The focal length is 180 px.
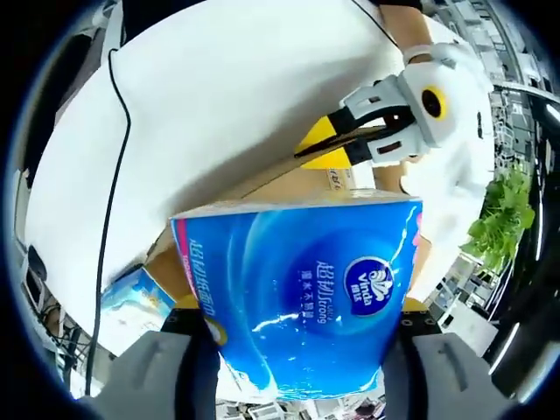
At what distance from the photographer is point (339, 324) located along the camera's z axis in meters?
0.062

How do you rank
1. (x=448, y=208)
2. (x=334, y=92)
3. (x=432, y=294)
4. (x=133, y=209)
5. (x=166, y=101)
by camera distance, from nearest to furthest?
(x=166, y=101) < (x=133, y=209) < (x=334, y=92) < (x=448, y=208) < (x=432, y=294)

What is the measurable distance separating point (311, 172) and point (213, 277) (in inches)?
7.83

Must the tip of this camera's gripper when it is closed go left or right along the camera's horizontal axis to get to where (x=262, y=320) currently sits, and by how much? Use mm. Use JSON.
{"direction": "left", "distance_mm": 23}

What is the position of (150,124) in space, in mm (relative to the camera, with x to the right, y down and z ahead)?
(-165, -106, 148)

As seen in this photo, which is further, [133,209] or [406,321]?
[133,209]

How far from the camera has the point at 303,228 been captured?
56mm

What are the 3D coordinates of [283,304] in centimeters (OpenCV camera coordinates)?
(-0.3, 3.3, 6.3)

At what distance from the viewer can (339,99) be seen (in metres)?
0.220

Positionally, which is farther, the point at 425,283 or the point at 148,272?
the point at 425,283

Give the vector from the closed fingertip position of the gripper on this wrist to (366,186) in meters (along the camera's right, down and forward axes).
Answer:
(0.075, -0.089, 0.074)

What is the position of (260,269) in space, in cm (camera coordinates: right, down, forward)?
(-1.1, 1.9, 6.0)

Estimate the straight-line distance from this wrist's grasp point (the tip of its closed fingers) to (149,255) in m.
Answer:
0.150

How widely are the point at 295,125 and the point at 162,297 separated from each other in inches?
11.10

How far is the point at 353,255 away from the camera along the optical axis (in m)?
0.057

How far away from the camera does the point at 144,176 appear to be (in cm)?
16.5

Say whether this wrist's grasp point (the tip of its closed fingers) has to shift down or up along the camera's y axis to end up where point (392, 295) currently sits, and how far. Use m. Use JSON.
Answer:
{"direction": "up", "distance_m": 0.024}

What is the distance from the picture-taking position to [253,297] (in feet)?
0.206

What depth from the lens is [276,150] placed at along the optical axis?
0.711ft

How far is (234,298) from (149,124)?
0.714 feet

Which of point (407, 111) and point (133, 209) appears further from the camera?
point (133, 209)

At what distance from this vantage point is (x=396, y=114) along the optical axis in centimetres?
14.0

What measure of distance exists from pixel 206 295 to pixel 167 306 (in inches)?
7.82

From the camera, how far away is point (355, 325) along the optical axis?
62 millimetres

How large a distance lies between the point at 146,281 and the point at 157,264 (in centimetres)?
6.9

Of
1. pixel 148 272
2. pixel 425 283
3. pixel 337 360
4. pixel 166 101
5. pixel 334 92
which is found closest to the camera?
pixel 337 360

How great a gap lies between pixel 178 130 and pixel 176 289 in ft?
0.561
